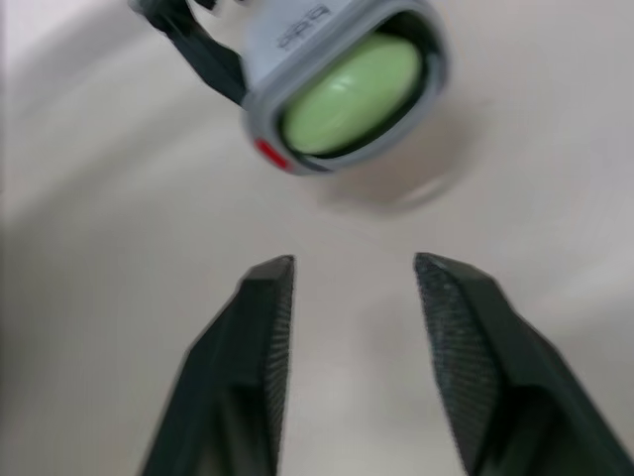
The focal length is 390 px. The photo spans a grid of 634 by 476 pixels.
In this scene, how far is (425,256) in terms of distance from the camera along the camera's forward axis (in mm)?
100

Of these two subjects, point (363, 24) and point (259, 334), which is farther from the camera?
point (363, 24)

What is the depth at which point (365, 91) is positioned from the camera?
12.7 cm

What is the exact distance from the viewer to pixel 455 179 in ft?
0.556

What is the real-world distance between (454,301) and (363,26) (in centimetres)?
9.0

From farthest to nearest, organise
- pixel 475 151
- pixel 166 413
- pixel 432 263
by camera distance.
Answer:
pixel 475 151 → pixel 432 263 → pixel 166 413

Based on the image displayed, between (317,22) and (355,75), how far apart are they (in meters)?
0.020

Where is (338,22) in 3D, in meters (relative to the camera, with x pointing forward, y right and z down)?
(0.119, 0.006, -0.067)

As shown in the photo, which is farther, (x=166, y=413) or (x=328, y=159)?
(x=328, y=159)

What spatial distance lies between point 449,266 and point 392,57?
0.077 metres

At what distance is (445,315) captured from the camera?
3.19 inches

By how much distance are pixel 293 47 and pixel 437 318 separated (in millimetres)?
95

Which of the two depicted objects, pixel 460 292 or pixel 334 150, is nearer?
pixel 460 292

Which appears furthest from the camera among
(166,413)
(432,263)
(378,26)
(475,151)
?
(475,151)

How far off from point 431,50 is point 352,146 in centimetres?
4.1

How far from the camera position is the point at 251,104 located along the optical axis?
0.131 metres

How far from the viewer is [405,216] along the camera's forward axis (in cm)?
16.9

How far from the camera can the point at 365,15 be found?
117 mm

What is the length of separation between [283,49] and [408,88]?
0.044 m

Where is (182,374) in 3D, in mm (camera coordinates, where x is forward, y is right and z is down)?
(66, -23, 23)

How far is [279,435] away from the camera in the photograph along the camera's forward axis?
76mm

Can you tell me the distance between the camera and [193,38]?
163 millimetres

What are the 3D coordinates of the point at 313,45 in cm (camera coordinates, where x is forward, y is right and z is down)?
(12.1, -0.2, -6.1)
